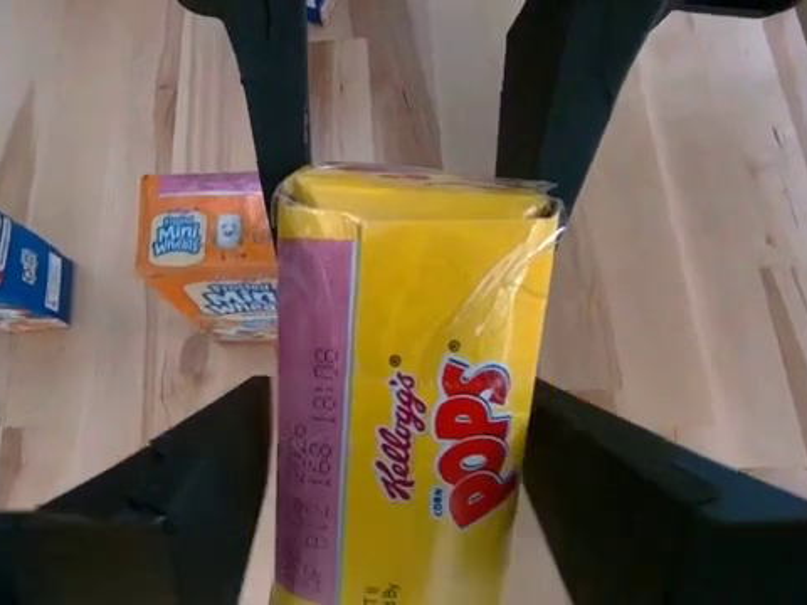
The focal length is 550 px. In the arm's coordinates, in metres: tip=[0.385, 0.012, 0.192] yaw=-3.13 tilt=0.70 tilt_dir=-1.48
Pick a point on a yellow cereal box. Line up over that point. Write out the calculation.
Yellow cereal box: pixel (414, 246)
Spot straight below the gripper: (398, 395)
Error right in the picture ~ 0.002 m
Error up in the picture ~ 0.017 m
Picture right, in the arm's axes = (cos(yaw), sin(yaw)) = (cos(-3.13), sin(-3.13)) = (-1.000, -0.012)
Picture up, in the arm's axes = (-sin(yaw), cos(yaw)) = (0.012, -1.000)
Move = error right * picture right + error up * picture up = 0.002 * (-1.000, -0.012) + 0.017 * (0.012, -1.000) = (-0.002, -0.017) m
Target = tip + move = (0.385, 0.012) + (-0.002, -0.017) = (0.383, -0.005) m
Length of the move = sqrt((-0.002)**2 + (-0.017)**2) = 0.017 m
Lined up to begin with (within 0.02 m)? 0.017 < 0.02, so yes
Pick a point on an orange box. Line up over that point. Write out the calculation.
Orange box: pixel (205, 251)
Spot straight below the gripper: (398, 395)
Error right in the picture ~ -0.067 m
Error up in the picture ~ 0.068 m
Picture right, in the arm's axes = (cos(yaw), sin(yaw)) = (cos(-3.13), sin(-3.13)) = (-1.000, -0.012)
Picture up, in the arm's axes = (-sin(yaw), cos(yaw)) = (0.012, -1.000)
Move = error right * picture right + error up * picture up = -0.067 * (-1.000, -0.012) + 0.068 * (0.012, -1.000) = (0.068, -0.067) m
Target = tip + move = (0.385, 0.012) + (0.068, -0.067) = (0.453, -0.055) m
Length of the move = sqrt(0.068**2 + (-0.067)**2) = 0.095 m
Lined up to begin with (within 0.02 m)? 0.095 >= 0.02, so no
